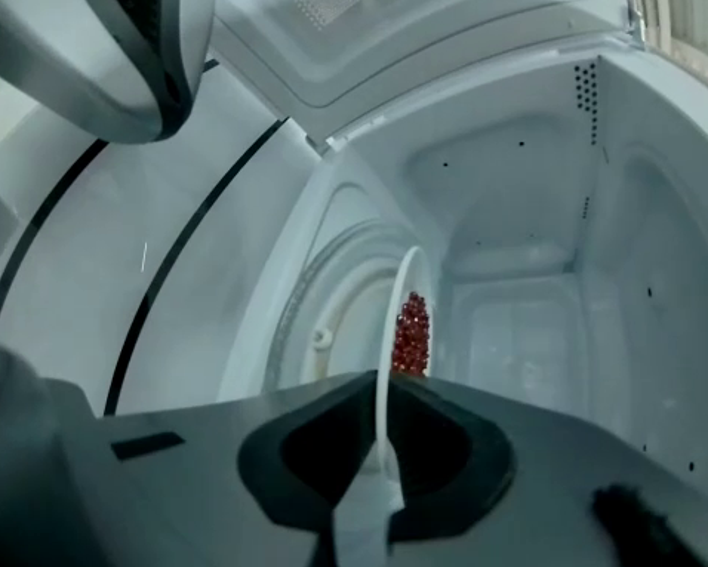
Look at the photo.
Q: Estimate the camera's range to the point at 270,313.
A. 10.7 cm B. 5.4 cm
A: A. 10.7 cm
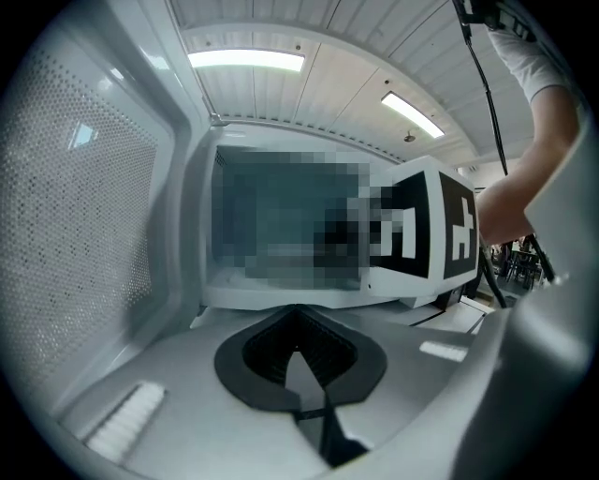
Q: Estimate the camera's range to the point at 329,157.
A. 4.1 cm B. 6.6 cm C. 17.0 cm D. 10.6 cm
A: C. 17.0 cm
